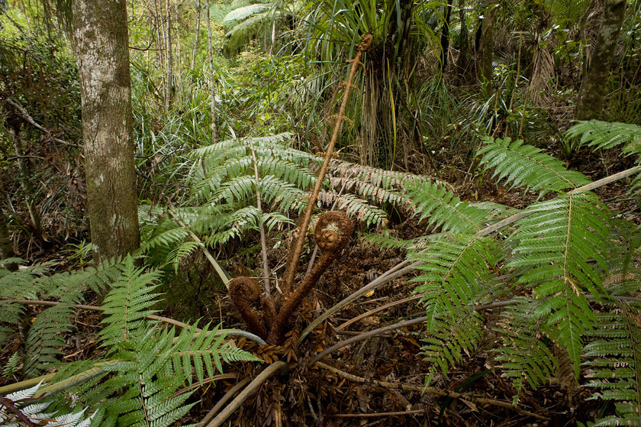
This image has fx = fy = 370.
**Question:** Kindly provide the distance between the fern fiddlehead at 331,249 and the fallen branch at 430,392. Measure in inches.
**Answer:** Around 19.8 in.

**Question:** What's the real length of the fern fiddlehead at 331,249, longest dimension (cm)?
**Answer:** 42.6 cm, roughly.

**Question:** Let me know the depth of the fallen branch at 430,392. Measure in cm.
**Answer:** Around 107.7 cm.

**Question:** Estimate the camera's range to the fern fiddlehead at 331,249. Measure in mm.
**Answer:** 1063 mm.

